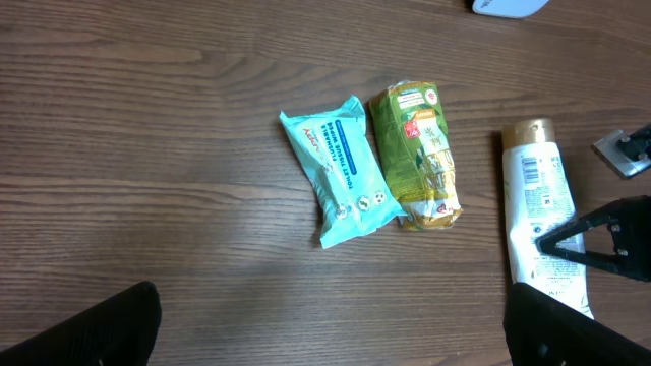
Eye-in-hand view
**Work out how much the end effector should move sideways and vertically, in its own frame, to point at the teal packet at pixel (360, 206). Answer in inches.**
right 1.2 in, then down 2.8 in

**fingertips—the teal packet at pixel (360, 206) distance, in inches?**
7.6 in

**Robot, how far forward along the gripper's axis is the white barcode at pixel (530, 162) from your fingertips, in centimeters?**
23.1 cm

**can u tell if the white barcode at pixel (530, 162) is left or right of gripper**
right

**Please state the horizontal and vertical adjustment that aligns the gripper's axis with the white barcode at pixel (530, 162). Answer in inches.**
right 8.0 in, then down 2.0 in

